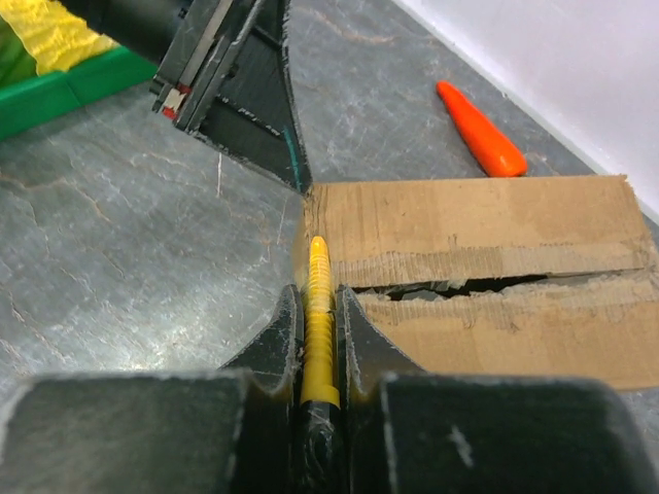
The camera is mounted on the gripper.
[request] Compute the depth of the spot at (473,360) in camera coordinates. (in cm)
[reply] about 24.5 cm
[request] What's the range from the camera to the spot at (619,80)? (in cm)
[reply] about 48.3 cm
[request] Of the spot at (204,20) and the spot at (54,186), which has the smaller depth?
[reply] the spot at (204,20)
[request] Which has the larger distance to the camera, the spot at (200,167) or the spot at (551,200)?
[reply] the spot at (200,167)
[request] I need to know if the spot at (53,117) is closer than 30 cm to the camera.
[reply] no
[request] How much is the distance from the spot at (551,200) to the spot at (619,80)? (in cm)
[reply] about 31.7 cm
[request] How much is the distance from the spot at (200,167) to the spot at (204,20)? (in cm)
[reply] about 28.9 cm
